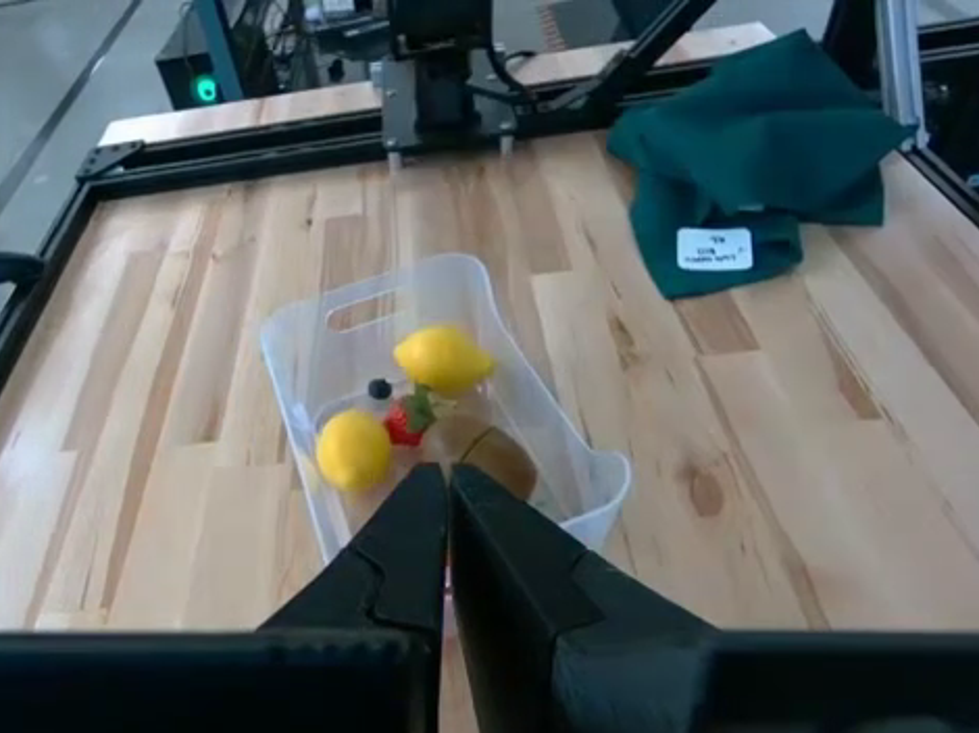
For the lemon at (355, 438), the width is 4.0 cm.
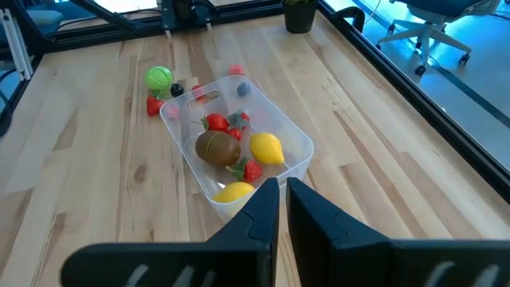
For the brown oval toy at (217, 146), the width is 6.4 cm.
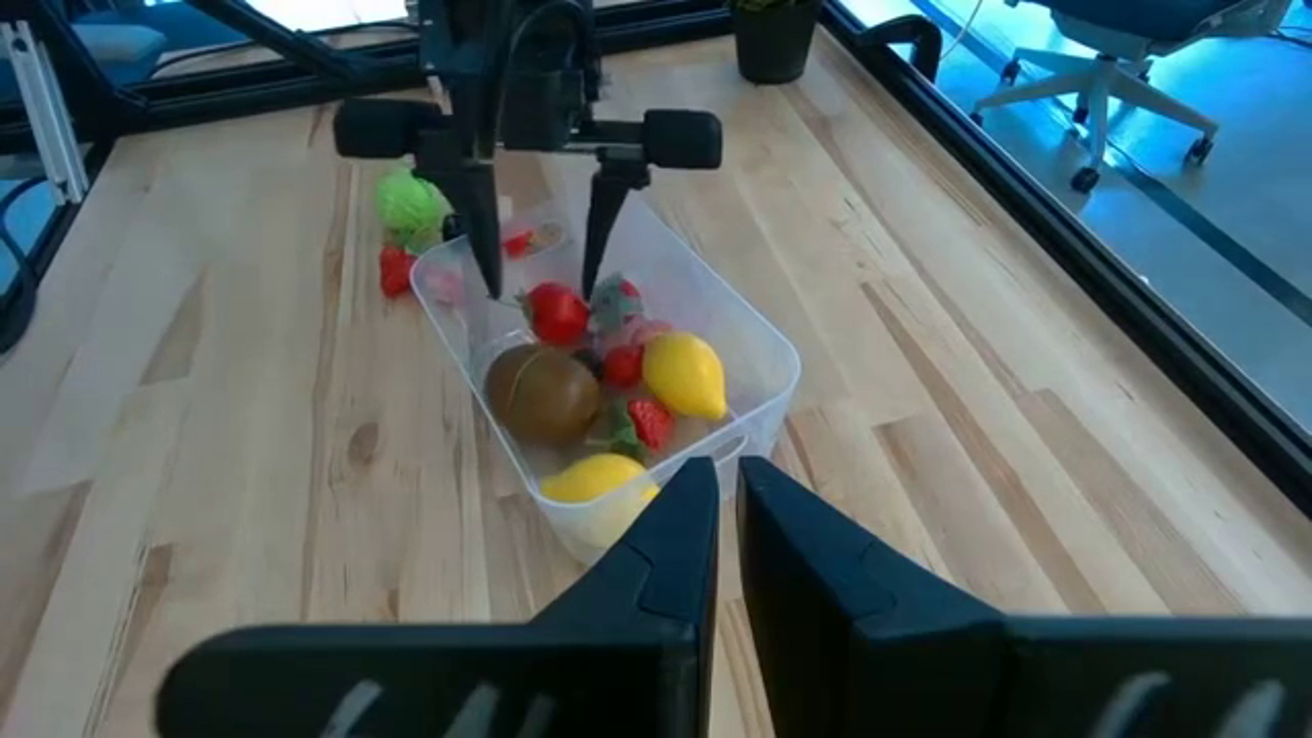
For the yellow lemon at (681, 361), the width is 3.9 cm.
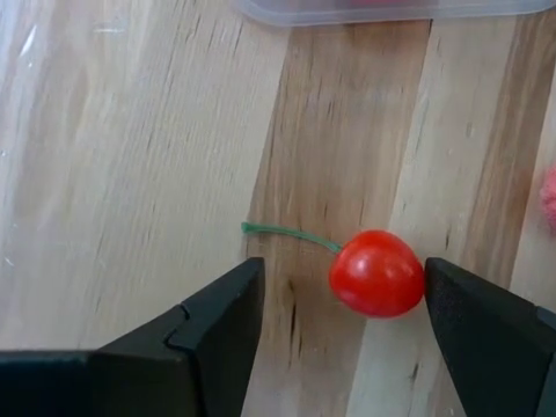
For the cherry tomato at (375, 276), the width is 2.5 cm.
